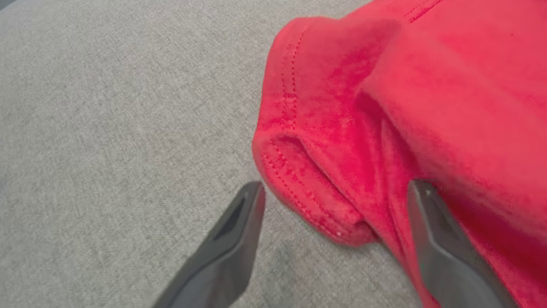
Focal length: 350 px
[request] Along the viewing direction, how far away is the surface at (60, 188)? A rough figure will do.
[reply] I'd say 18 centimeters.
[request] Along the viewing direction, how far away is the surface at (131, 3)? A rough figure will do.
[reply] I'd say 28 centimeters.
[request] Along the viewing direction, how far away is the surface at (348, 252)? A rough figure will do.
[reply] I'd say 12 centimeters.
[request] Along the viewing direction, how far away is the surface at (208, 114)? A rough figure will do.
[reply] I'd say 18 centimeters.
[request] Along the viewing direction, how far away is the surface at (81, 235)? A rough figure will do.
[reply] I'd say 16 centimeters.
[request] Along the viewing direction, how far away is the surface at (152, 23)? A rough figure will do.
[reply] I'd say 25 centimeters.
